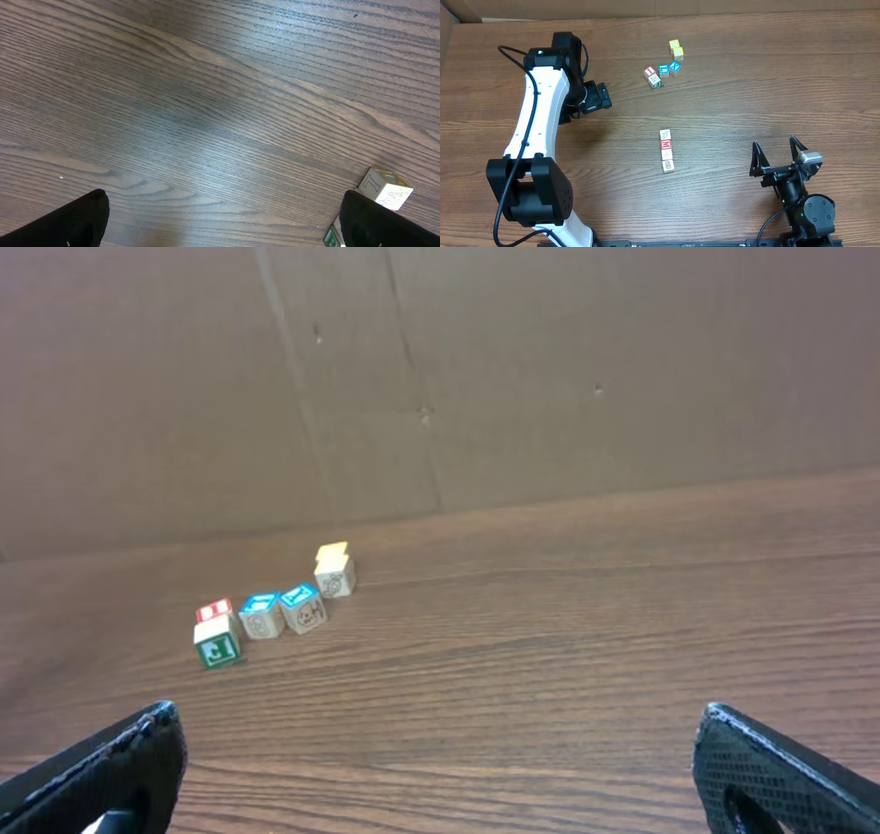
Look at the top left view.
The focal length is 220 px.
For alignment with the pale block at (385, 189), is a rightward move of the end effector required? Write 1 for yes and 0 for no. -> 1
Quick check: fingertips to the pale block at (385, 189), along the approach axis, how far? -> Around 4.1 inches forward.
